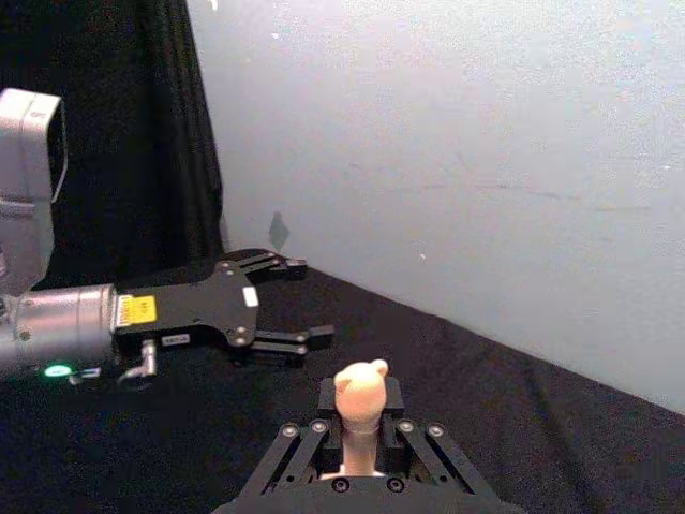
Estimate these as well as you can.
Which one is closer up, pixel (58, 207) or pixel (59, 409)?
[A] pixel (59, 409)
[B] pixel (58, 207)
A
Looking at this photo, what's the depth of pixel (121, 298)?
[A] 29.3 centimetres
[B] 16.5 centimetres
A
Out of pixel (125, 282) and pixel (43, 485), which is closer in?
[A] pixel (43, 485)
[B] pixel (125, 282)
A
